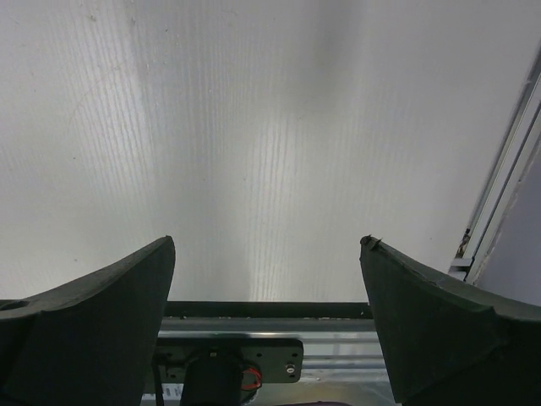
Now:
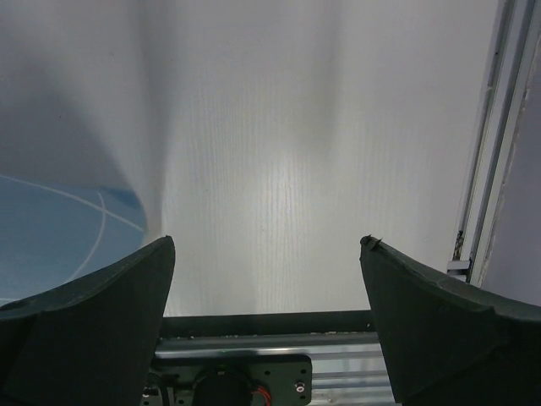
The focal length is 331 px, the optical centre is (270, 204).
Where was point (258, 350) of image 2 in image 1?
[250, 333]
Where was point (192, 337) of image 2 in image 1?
[184, 317]
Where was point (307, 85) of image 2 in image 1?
[323, 69]
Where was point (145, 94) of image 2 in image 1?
[134, 69]
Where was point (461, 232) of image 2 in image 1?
[469, 230]
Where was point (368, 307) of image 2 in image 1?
[365, 301]
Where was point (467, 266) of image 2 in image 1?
[468, 264]
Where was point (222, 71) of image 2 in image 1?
[226, 47]
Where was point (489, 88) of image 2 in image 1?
[528, 82]
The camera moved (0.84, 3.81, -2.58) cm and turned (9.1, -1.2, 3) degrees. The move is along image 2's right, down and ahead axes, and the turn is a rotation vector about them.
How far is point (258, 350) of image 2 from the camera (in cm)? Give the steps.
Match in image 1: (250, 333)
Lens distortion: small
Corrected for the turn = (250, 333) rotated by (-9.1, 1.2, -3) degrees = (264, 399)
Parallax in y = 399 - 350 = 49 px
Pixels from centre = 399 - 204 = 195 px
Depth = (focal length · move down - pixels from centre · move ahead) / parallax = (331 · 3.81 - 195 · (-2.58)) / 49 = (1261.11 - (-503.1)) / 49 = 1764.21 / 49 = 36.0 cm
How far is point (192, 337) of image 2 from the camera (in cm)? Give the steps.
Match in image 1: (184, 317)
Lens distortion: small
Corrected for the turn = (184, 317) rotated by (-9.1, 1.2, -3) degrees = (193, 383)
Parallax in y = 383 - 337 = 46 px
Pixels from centre = 383 - 204 = 179 px
Depth = (focal length · move down - pixels from centre · move ahead) / parallax = (331 · 3.81 - 179 · (-2.58)) / 46 = (1261.11 - (-461.82)) / 46 = 1722.93 / 46 = 37.5 cm
